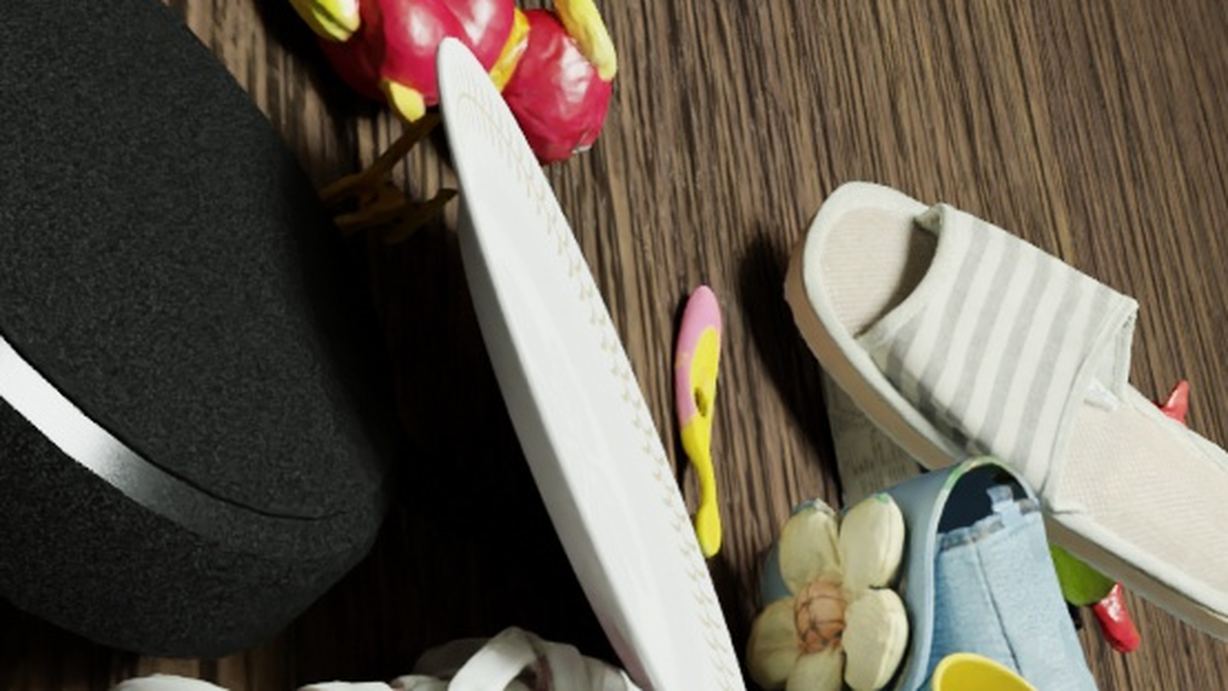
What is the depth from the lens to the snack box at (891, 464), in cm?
92.2
